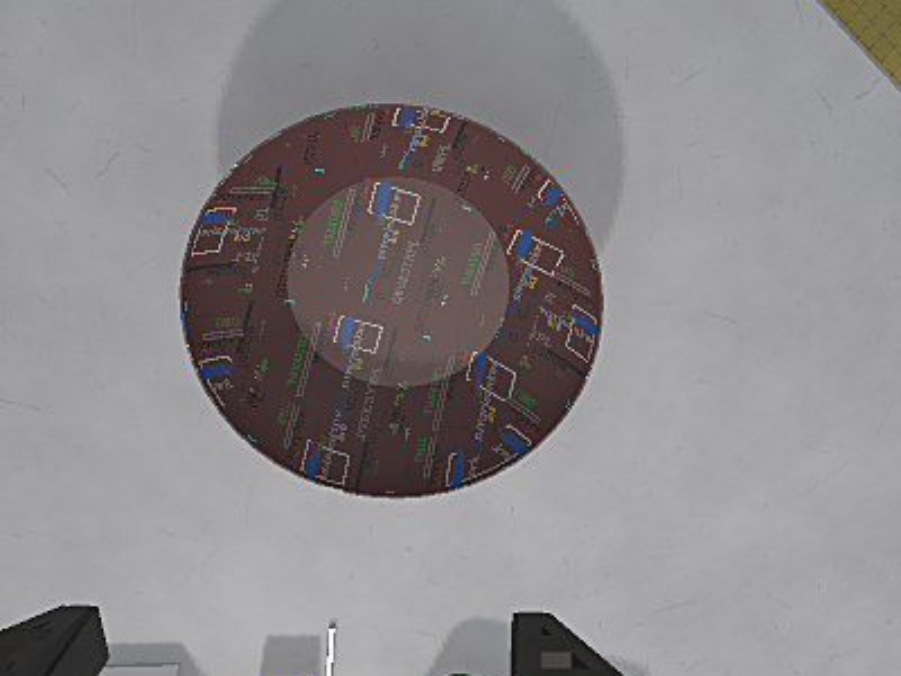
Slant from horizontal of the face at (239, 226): 50°
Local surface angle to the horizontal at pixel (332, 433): 49°
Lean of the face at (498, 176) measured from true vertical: 42°
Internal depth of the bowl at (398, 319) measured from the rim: 0.040 m
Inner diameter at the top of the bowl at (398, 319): 0.159 m
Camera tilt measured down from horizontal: 68°
